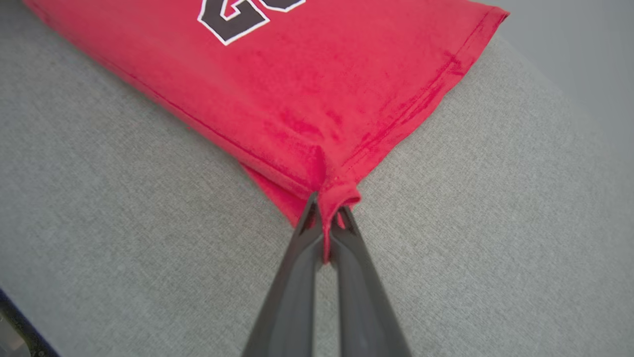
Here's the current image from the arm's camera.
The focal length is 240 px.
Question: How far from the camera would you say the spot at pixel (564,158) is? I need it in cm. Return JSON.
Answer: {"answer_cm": 23}

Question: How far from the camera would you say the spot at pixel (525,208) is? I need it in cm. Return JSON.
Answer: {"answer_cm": 20}

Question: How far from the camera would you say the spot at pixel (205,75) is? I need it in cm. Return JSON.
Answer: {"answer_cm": 16}

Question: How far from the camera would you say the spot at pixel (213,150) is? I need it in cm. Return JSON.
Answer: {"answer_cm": 16}

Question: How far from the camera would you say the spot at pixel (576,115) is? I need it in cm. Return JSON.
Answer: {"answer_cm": 26}

